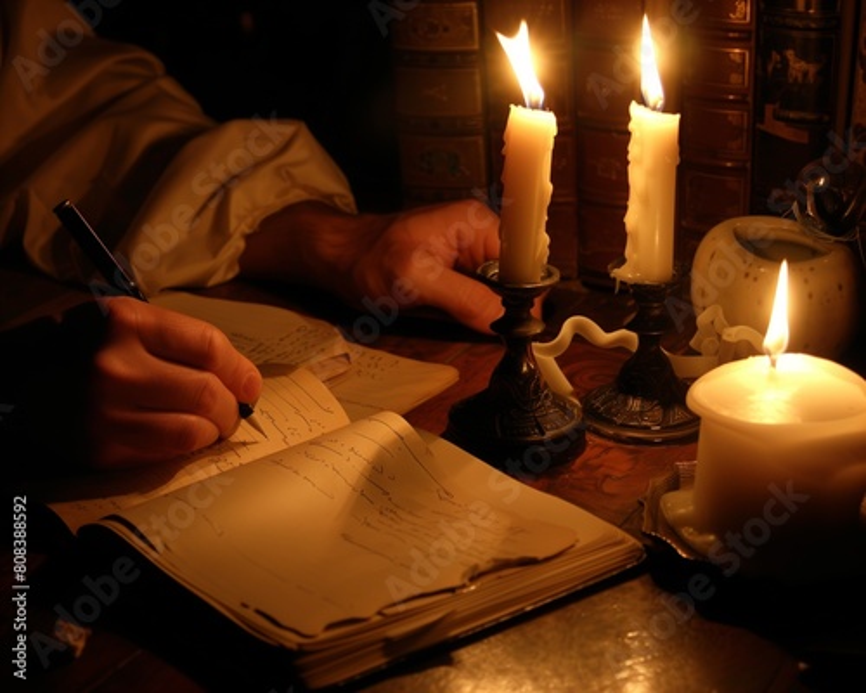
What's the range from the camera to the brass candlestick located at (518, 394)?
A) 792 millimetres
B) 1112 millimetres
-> A
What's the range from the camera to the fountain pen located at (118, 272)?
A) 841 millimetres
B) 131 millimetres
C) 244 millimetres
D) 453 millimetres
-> A
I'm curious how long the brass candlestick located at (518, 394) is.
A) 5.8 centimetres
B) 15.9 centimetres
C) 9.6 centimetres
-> C
